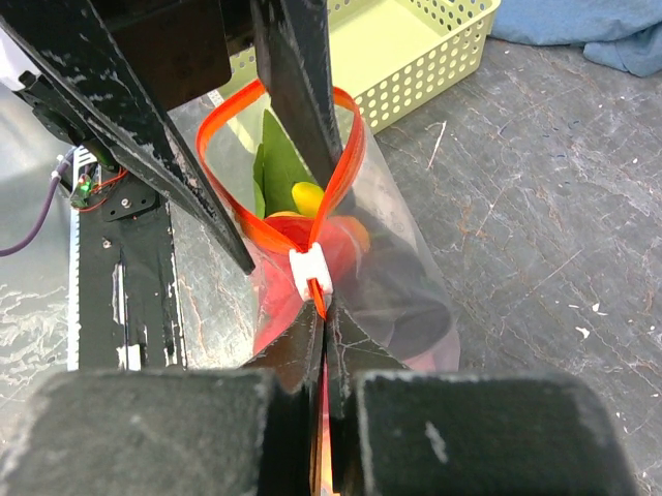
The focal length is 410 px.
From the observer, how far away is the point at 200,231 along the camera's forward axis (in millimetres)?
450

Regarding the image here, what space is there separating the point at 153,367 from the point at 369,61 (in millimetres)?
430

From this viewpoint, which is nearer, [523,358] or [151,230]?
[523,358]

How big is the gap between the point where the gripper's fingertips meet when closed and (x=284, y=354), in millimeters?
63

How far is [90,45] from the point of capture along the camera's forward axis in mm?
101

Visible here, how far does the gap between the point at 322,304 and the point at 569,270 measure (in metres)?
0.317

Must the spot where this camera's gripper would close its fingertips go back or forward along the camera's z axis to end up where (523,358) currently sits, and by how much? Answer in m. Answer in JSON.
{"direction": "forward", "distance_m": 0.187}

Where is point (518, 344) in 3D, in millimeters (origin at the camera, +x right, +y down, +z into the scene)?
(160, 81, 341)

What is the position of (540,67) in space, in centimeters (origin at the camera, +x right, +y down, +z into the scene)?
(23.7, -20.6, 45.3)

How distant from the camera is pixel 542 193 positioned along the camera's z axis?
1.285ft

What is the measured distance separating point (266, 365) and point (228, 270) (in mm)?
355

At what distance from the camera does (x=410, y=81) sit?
41.1 centimetres

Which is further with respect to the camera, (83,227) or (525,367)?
(83,227)

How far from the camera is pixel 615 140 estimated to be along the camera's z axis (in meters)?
0.400

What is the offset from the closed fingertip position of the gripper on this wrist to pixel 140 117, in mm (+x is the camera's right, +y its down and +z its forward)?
(-53, -55, -35)

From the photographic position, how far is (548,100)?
0.433m

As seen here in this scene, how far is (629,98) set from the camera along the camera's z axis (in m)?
0.416

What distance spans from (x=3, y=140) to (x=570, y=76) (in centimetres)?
75.5

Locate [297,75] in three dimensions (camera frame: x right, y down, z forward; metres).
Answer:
(-0.011, -0.059, 0.136)

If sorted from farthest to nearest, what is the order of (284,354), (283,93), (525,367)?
(525,367), (283,93), (284,354)

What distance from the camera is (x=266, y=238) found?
0.141 metres

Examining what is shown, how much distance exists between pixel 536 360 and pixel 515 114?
26.1 centimetres

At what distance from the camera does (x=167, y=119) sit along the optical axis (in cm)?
12.2

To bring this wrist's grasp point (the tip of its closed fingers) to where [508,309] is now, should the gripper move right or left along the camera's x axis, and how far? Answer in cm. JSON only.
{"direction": "right", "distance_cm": 15.8}

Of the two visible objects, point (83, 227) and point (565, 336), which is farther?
point (83, 227)

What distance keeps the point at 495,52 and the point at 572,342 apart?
34.1cm

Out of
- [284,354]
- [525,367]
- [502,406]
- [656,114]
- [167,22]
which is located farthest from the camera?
[656,114]
